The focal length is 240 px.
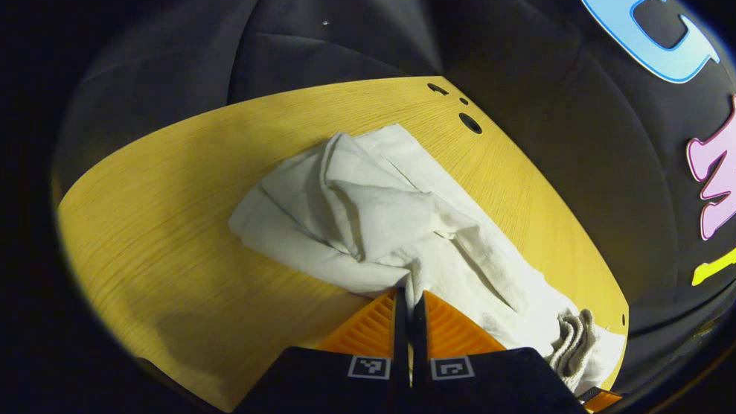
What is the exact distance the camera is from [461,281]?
0.515ft

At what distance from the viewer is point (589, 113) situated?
0.257 meters

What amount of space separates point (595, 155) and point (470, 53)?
359 millimetres

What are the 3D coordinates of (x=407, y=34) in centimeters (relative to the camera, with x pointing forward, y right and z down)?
(38.3, 6.6, -42.1)

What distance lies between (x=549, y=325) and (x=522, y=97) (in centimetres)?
45.8

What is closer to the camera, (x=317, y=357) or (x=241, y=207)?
(x=317, y=357)

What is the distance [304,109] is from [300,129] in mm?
29

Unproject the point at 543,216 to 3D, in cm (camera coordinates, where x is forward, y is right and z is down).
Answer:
(31.1, 28.2, 2.3)

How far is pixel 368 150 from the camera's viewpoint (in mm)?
196

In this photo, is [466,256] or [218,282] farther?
[466,256]

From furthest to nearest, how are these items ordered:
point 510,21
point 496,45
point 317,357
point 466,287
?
point 496,45, point 510,21, point 466,287, point 317,357

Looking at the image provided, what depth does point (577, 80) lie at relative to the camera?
232 mm

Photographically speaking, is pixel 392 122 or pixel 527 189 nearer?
pixel 392 122

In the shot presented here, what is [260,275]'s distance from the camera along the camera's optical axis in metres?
0.118

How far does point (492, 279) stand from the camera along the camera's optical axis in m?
0.166

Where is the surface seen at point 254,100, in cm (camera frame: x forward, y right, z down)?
(16.7, -10.0, -9.7)

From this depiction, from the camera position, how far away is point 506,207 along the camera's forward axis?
0.262 meters

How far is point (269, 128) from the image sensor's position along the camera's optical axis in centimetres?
16.2

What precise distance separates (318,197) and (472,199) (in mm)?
164

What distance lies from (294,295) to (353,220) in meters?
0.063

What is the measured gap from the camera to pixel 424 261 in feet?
0.508

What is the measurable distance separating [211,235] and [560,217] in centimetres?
51.8

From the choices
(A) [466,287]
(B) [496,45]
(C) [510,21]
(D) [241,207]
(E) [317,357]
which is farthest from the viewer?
(B) [496,45]
